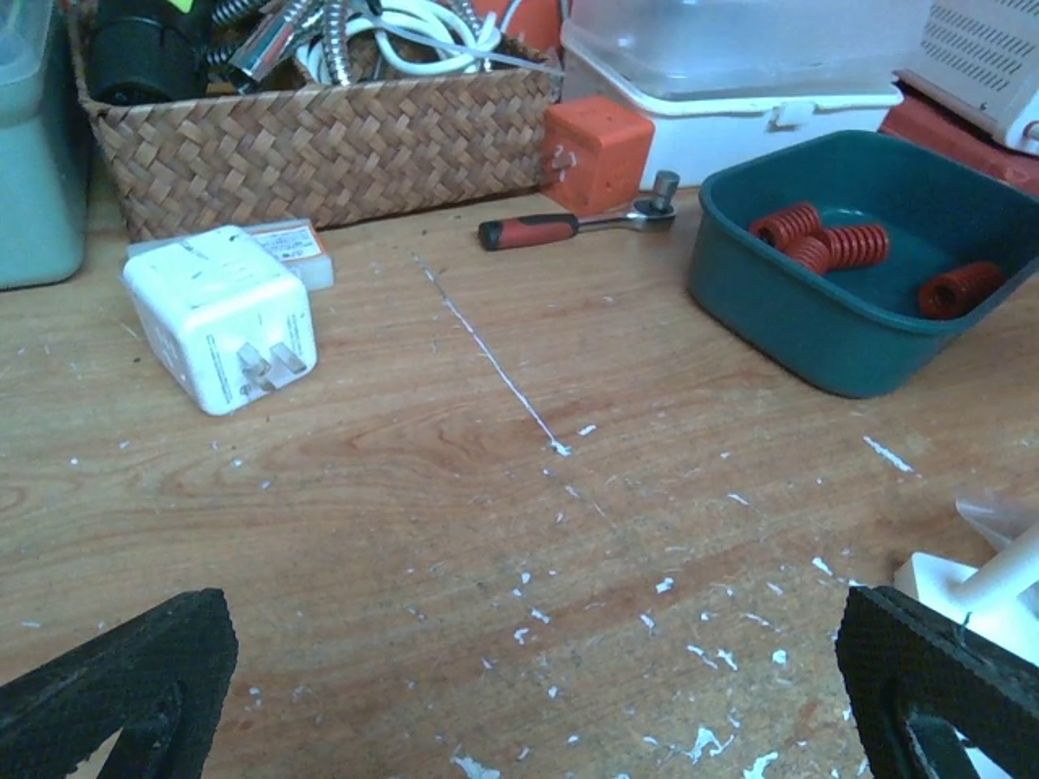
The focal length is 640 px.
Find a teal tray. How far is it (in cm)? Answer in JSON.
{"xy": [780, 317], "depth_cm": 34.1}
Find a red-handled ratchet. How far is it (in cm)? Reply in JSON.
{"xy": [569, 224], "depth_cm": 41.7}
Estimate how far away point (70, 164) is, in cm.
32.9
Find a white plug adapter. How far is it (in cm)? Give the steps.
Location: (223, 317)
Edges: (188, 237), (266, 393)
Size in the image = √((266 - 188)² + (393 - 237)²) = 174 px
True size ≈ 7.5 cm
Depth = focal length × true size / size in the image = 640 × 7.5 / 174 = 27.6 cm
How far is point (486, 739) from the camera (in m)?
0.206
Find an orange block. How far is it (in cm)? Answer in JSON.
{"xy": [598, 153], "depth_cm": 41.6}
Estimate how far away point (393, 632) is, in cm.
22.7
